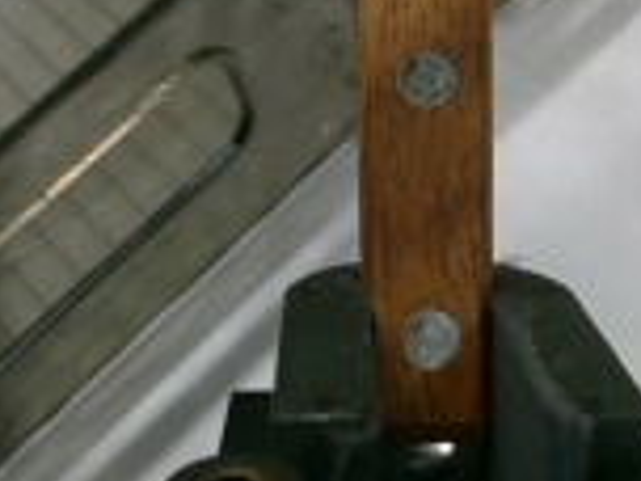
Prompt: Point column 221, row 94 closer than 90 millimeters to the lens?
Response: No

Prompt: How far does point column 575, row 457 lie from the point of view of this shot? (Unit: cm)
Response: Approximately 7.0 centimeters

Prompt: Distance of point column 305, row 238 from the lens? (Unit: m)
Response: Approximately 0.207 meters

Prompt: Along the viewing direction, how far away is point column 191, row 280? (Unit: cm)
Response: Approximately 20.4 centimeters

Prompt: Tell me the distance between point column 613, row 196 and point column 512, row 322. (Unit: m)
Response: Approximately 0.125 meters

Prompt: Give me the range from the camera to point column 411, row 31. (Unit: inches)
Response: Approximately 3.2 inches

